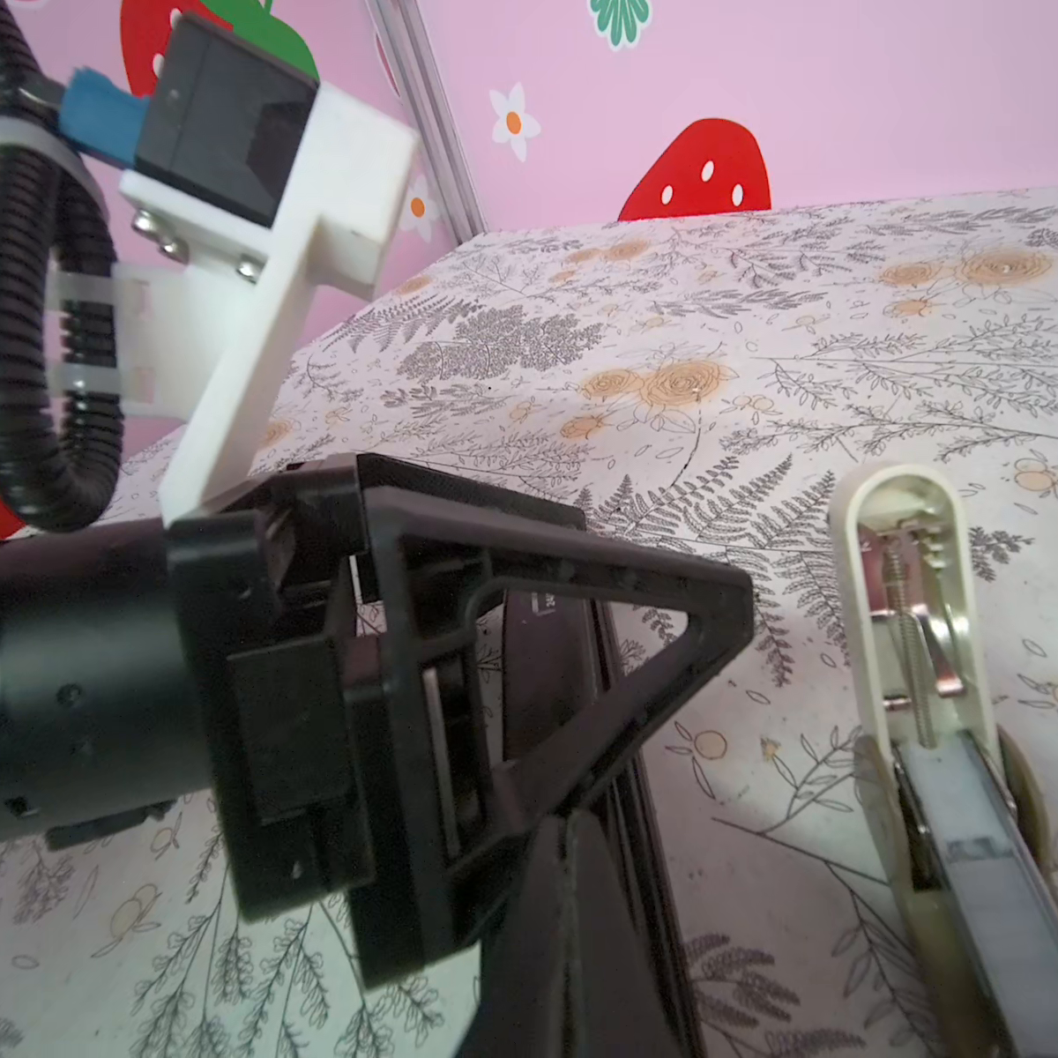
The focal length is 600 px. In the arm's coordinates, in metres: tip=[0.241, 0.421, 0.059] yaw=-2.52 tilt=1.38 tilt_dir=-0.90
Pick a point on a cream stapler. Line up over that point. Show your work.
Cream stapler: pixel (923, 685)
Where the gripper would land: (630, 975)
Offset right in the image: about 0.073 m
Offset up in the image: about 0.033 m
Image right, in the arm's axes = (cos(yaw), sin(yaw)) = (cos(-2.52), sin(-2.52)) = (-0.813, -0.582)
Image up, in the arm's axes = (-sin(yaw), cos(yaw)) = (0.582, -0.813)
Move = offset right * image right + offset up * image up = 0.073 * (-0.813, -0.582) + 0.033 * (0.582, -0.813) = (-0.040, -0.069) m
Goal = tip + move = (0.241, 0.421) + (-0.040, -0.069) = (0.201, 0.352) m
Distance to move = sqrt((-0.040)^2 + (-0.069)^2) = 0.080 m
Lined up already (within 0.02 m)? 0.080 >= 0.02, so no
